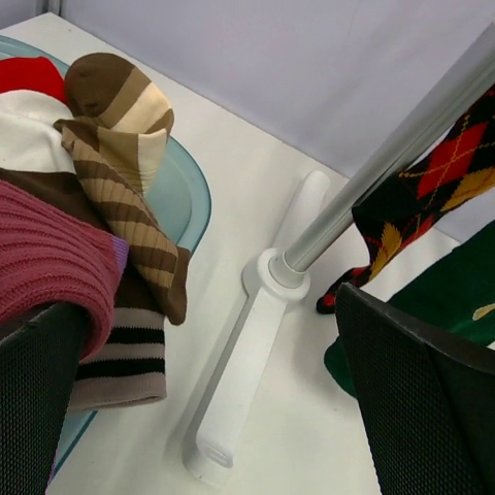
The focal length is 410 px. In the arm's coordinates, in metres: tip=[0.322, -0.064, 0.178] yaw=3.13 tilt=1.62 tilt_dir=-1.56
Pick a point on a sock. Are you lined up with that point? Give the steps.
Sock: pixel (492, 283)
Going straight down, the gripper lands at: (158, 381)
Gap right in the image ~ 0.151 m
Gap up in the image ~ 0.041 m
Image right, in the arm's axes = (cos(yaw), sin(yaw)) = (cos(3.13), sin(3.13)) = (-1.000, 0.012)
Image up, in the arm's axes = (-sin(yaw), cos(yaw)) = (-0.012, -1.000)
Move = gap right * image right + gap up * image up = 0.151 * (-1.000, 0.012) + 0.041 * (-0.012, -1.000) = (-0.151, -0.039) m
Target = tip + move = (0.322, -0.064) + (-0.151, -0.039) = (0.171, -0.103) m
Length of the move = sqrt((-0.151)**2 + (-0.039)**2) = 0.156 m
Lined up (within 0.02 m)? 0.156 >= 0.02, so no
